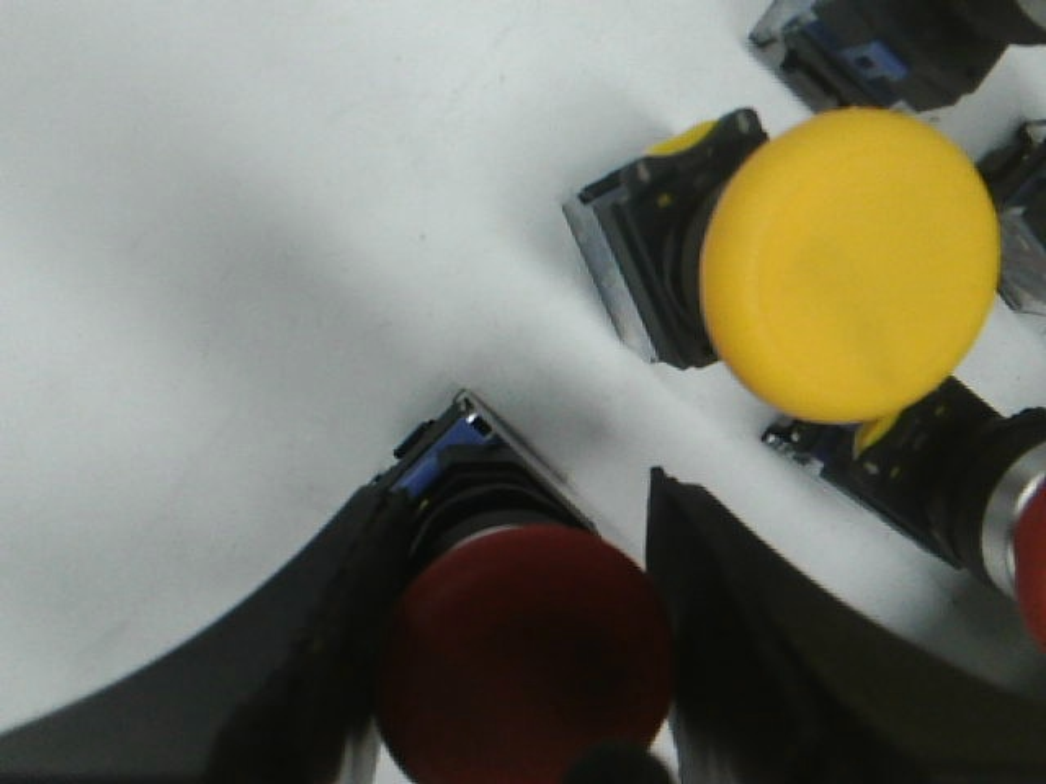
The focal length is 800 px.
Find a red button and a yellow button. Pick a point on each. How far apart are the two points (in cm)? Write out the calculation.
Red button: at (528, 652), depth ≈ 9.8 cm
Yellow button: at (852, 253), depth ≈ 9.6 cm
Difference across the image ≈ 6.2 cm
Depth difference = 9.8 − 9.6 = 0.2 cm
Distance = √(difference across the image² + depth difference²) = √(6.2² + 0.2²) = 6.2 cm
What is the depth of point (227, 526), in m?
0.164
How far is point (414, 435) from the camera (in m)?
0.165
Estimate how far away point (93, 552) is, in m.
0.160
